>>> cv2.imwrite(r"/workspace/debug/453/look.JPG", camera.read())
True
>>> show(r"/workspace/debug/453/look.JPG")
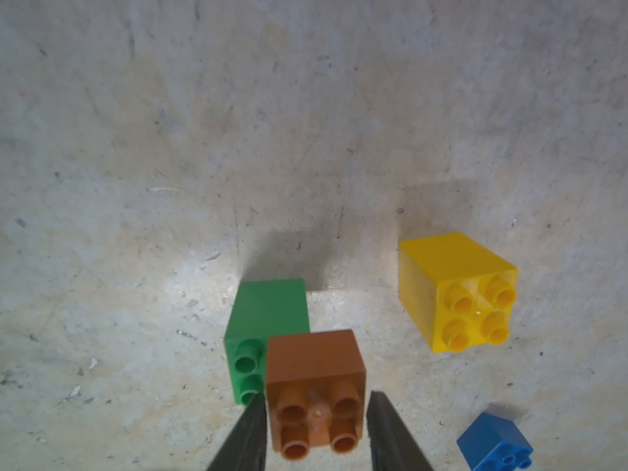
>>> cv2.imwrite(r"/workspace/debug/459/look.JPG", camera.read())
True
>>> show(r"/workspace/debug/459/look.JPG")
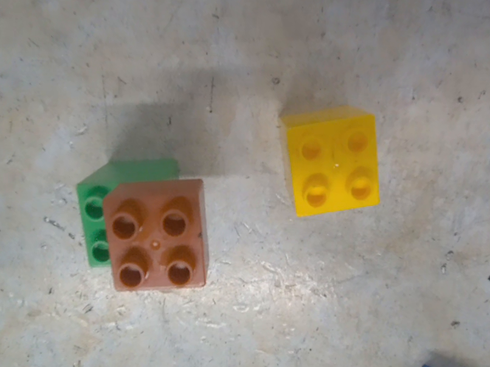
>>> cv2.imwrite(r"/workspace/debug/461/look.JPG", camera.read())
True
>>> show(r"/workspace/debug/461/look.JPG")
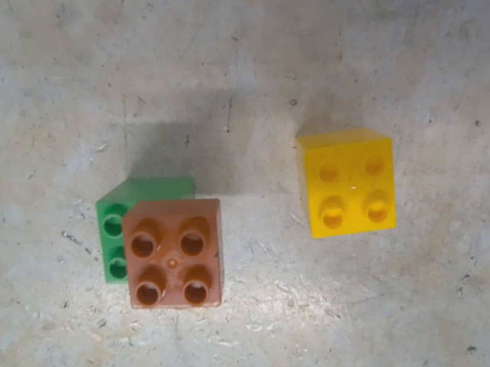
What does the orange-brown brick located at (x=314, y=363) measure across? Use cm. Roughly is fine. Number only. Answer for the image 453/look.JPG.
3
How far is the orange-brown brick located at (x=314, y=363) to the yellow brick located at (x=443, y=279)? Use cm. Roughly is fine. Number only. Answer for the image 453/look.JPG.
5
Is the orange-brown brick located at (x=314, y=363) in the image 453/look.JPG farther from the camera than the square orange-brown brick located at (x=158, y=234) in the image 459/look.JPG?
No
